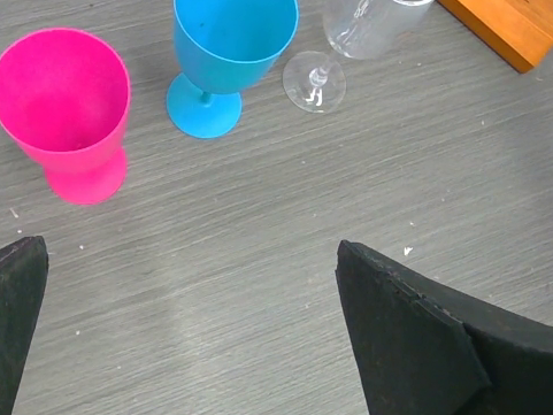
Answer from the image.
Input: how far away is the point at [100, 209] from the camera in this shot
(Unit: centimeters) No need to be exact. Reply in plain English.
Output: It's 43 cm away.
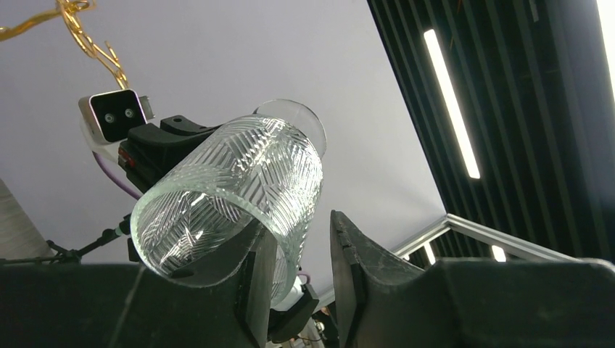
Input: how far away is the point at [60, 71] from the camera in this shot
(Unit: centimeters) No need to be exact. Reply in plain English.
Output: It's 64 cm away.
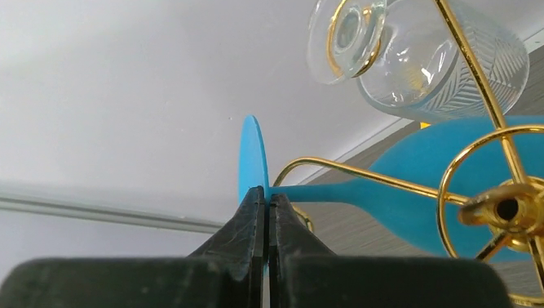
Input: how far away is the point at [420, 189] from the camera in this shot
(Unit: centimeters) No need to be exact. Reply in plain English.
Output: It's 15 cm away.
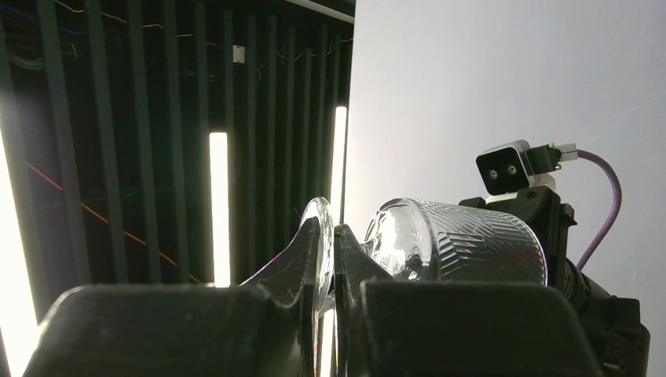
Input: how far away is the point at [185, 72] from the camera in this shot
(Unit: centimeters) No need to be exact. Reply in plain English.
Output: It's 167 cm away.
